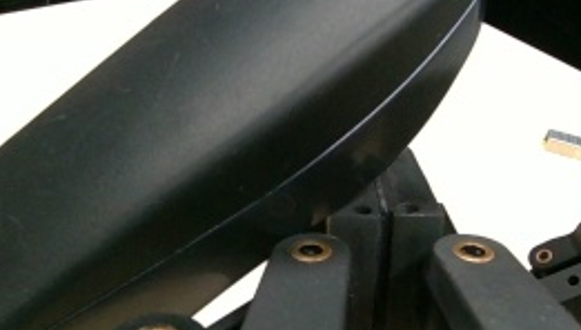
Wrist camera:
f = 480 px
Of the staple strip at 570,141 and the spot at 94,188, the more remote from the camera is the staple strip at 570,141.
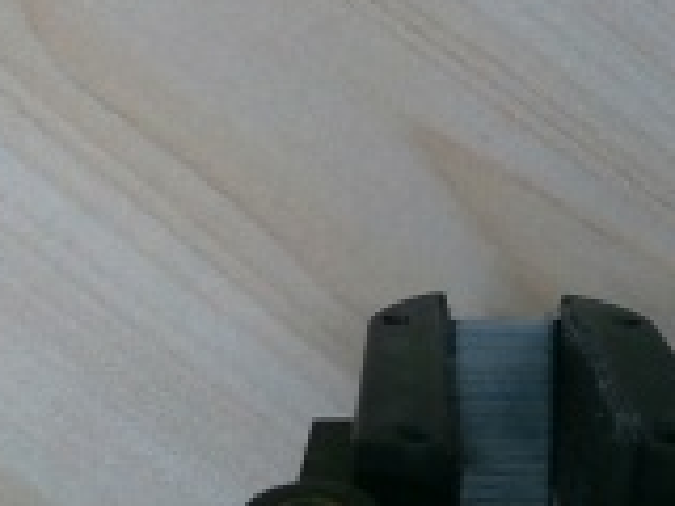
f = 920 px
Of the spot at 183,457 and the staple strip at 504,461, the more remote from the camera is the spot at 183,457.
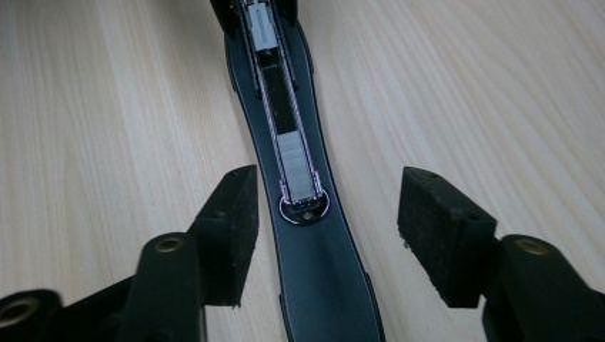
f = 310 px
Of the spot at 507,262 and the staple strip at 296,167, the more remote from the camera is the staple strip at 296,167.
